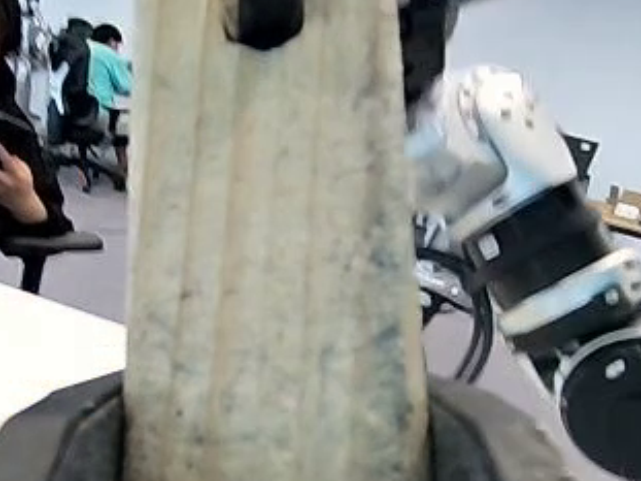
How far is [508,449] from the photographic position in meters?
0.069

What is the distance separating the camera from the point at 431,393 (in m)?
0.083

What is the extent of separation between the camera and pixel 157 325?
0.273 feet

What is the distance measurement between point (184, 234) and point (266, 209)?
0.012 metres

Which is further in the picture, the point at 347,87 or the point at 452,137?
the point at 452,137

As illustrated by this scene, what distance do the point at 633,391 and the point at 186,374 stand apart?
278 millimetres

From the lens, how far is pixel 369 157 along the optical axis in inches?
3.58

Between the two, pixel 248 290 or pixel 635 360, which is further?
pixel 635 360

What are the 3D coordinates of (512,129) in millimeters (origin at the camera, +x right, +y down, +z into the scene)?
(87, -49, 307)

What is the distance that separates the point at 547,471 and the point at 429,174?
0.249 meters

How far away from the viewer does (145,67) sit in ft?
0.309

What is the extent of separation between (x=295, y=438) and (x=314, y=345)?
0.041ft

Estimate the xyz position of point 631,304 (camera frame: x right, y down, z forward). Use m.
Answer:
(0.146, 0.032, 0.310)

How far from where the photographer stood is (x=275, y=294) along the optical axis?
8.5 cm

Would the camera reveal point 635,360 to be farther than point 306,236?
Yes

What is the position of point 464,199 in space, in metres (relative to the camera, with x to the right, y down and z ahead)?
(0.069, -0.019, 0.315)

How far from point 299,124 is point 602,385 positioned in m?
0.267

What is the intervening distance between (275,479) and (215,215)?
3.7cm

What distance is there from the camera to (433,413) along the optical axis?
8.1 centimetres

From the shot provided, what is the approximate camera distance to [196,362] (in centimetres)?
8.2

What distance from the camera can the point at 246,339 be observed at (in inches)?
3.26
